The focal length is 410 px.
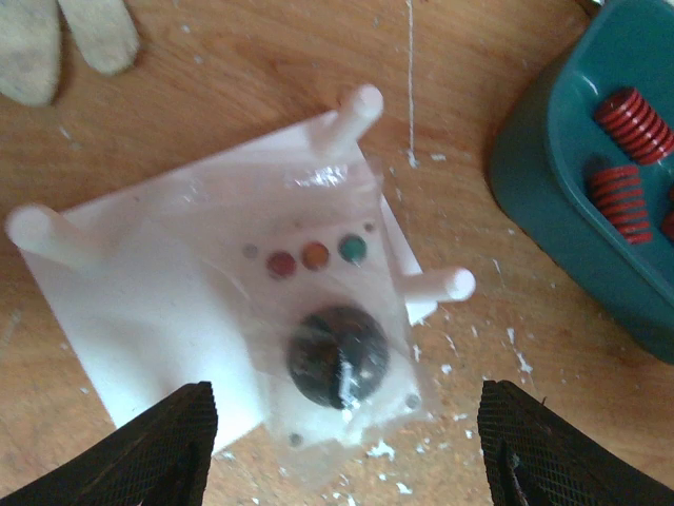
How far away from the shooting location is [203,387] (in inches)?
3.54

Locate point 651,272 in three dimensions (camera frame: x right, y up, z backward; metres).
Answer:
(0.159, -0.007, -0.210)

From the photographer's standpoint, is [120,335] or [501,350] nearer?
[120,335]

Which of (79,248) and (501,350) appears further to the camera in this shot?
(501,350)

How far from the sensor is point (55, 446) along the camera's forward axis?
6.67 inches

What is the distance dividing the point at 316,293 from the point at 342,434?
2.18 inches

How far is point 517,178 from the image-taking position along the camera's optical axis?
23.3 centimetres

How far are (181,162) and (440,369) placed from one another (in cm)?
17.8

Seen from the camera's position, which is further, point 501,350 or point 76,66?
point 501,350

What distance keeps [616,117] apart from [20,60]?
0.35 m

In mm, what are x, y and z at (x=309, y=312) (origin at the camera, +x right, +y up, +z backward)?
(-13, -20, -155)

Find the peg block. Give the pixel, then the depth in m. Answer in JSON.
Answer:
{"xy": [159, 317], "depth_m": 0.176}

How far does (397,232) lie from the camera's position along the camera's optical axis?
221 millimetres

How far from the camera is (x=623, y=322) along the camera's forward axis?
27.1 centimetres

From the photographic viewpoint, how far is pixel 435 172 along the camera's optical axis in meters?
0.25

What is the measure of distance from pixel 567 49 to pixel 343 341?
22.0 cm

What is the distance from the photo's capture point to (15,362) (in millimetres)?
169

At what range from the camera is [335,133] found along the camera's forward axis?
0.598 ft
